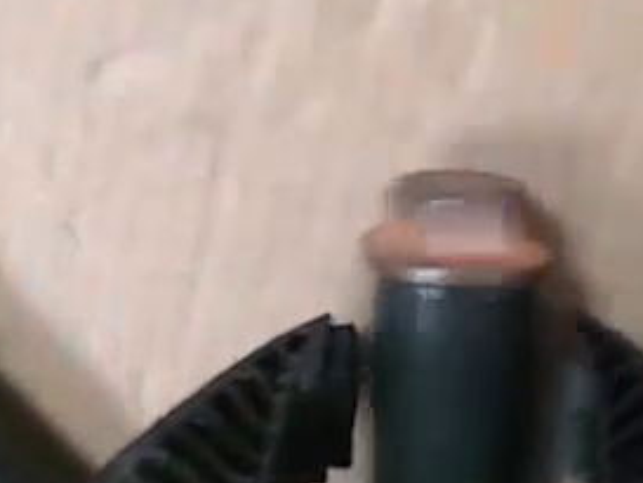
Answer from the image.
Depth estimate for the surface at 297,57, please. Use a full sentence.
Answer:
The surface at 297,57 has a depth from the camera of 12.1 centimeters.
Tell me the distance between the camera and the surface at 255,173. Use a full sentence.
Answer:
The surface at 255,173 has a depth from the camera of 12.5 centimeters.
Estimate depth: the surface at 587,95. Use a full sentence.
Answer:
Measured from the camera, the surface at 587,95 is 11.7 centimeters away.
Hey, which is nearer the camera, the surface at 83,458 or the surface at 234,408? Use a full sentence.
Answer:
Comparing the surface at 83,458 with the surface at 234,408, the nearer to the camera is the surface at 234,408.
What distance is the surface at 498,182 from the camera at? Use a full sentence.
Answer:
In camera coordinates, the surface at 498,182 has a depth of 11.4 centimeters.
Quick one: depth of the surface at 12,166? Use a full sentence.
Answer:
The picture puts the surface at 12,166 at a depth of 12.9 centimeters.
